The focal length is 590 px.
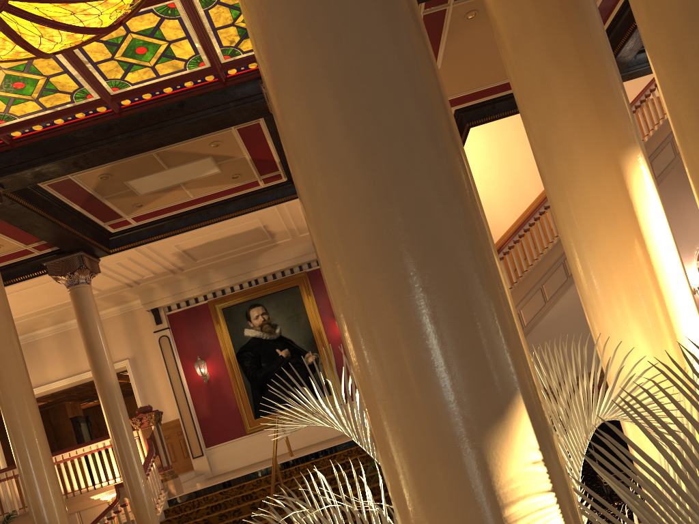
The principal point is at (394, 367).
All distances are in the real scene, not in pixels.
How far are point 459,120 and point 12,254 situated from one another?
302 inches

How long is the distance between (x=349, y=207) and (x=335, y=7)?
360mm

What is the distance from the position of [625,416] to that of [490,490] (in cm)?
57

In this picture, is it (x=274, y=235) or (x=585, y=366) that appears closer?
(x=585, y=366)

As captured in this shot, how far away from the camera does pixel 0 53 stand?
16.1ft

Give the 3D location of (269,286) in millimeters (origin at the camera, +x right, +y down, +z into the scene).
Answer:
(-3166, -2009, 14750)

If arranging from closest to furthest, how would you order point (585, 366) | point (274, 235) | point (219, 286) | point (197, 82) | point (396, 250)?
point (396, 250) < point (585, 366) < point (197, 82) < point (274, 235) < point (219, 286)

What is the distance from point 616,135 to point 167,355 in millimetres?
14064

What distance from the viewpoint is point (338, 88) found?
1.07 meters

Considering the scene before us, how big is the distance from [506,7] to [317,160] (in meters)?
1.37

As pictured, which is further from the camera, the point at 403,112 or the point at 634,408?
the point at 634,408

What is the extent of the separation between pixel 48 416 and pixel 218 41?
46.4 ft

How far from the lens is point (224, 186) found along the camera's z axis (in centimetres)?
976

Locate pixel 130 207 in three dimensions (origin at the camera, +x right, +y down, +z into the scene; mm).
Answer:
(-4259, -2538, 9415)

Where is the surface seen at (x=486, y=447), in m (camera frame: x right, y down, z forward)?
(0.16, 0.14, 1.03)

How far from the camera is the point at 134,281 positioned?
13.4 meters

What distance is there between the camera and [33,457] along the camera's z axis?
6.49 meters

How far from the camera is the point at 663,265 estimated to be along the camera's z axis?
1.92 meters

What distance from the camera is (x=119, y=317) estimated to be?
14.9m

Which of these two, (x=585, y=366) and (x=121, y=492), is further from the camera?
(x=121, y=492)

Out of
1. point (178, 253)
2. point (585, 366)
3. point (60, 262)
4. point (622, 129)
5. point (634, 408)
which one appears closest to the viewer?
point (634, 408)

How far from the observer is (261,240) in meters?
13.4

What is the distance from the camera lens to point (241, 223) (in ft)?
39.1
